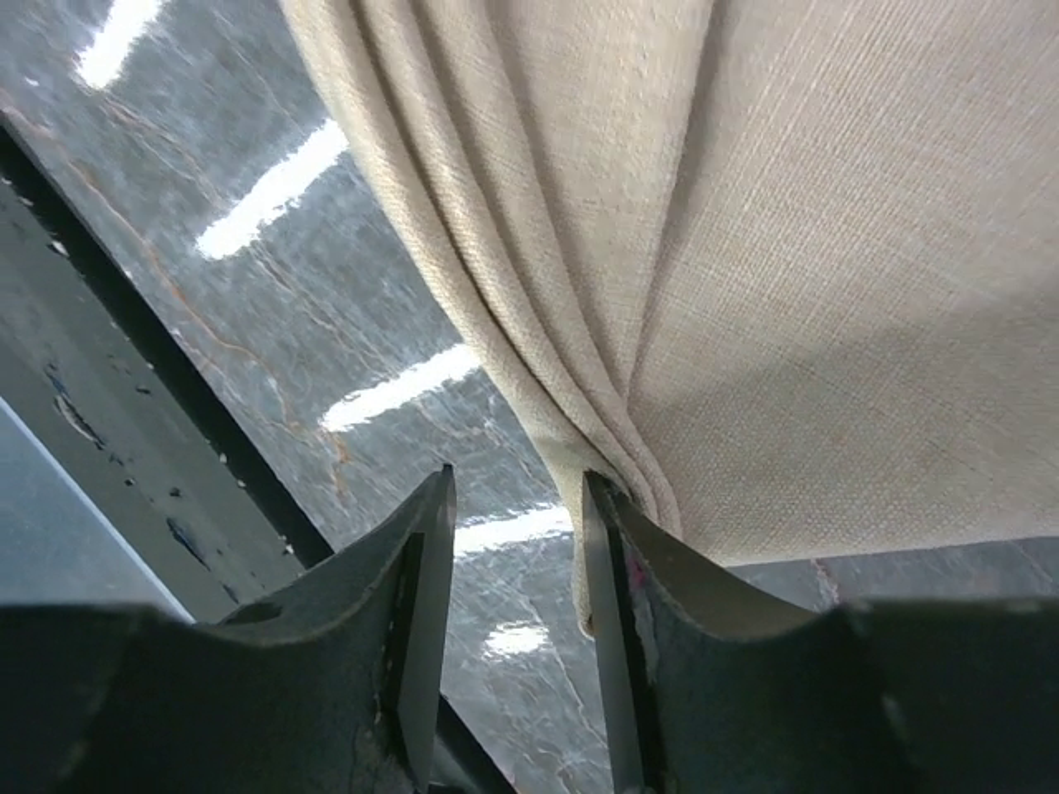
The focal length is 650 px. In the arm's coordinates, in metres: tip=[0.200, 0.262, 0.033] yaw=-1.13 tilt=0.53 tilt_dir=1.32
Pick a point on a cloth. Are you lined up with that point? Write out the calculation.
Cloth: at (828, 248)
Spot straight below the gripper: (546, 449)
Gap right in the picture ≈ 0.053 m
Gap up in the picture ≈ 0.059 m
Picture right, in the arm's axes = (cos(yaw), sin(yaw)) = (cos(-1.13), sin(-1.13)) = (0.427, -0.904)
Picture up, in the arm's axes = (-sin(yaw), cos(yaw)) = (0.904, 0.427)
Move = gap right · picture right + gap up · picture up = 0.053 · (0.427, -0.904) + 0.059 · (0.904, 0.427) = (0.076, -0.023) m
New position = tip + move = (0.200, 0.262) + (0.076, -0.023) = (0.276, 0.239) m
Length of the move = √(0.076² + (-0.023)²) = 0.079 m
Lined up (within 0.02 m)? 0.079 ≥ 0.02, so no
